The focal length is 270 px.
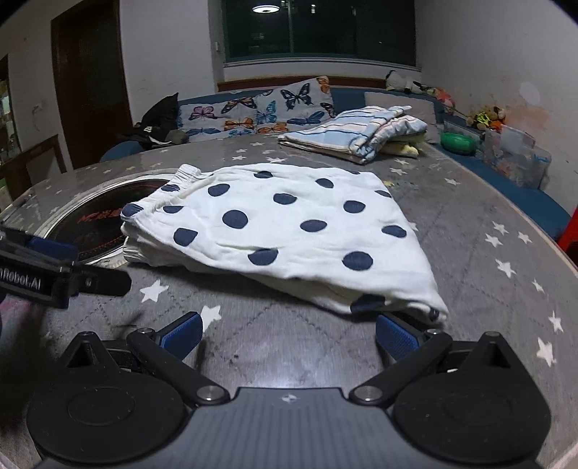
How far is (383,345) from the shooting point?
123 millimetres

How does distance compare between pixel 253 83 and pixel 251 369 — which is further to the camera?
pixel 253 83

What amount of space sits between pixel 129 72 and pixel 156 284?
7.903 feet

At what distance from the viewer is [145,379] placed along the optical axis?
5.5 cm

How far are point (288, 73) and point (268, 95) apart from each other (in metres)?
0.740

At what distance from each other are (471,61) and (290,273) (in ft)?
8.101

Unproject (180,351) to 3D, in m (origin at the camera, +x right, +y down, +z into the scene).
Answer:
(-0.047, 0.044, 0.104)

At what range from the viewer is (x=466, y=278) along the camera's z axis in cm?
18.6

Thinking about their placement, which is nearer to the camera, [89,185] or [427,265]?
[427,265]

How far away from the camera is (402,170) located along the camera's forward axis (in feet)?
1.239

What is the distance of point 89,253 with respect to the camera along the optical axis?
0.247m

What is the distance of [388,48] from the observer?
2.145m

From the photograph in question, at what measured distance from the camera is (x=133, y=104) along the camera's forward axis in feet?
5.841

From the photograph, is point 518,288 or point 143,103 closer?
point 518,288

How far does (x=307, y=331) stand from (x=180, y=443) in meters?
0.128

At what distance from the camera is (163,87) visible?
68.65 inches

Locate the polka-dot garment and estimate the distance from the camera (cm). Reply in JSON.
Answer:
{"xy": [289, 231], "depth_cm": 20.0}

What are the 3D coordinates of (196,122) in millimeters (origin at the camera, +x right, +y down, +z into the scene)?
(-673, -933, 1719)
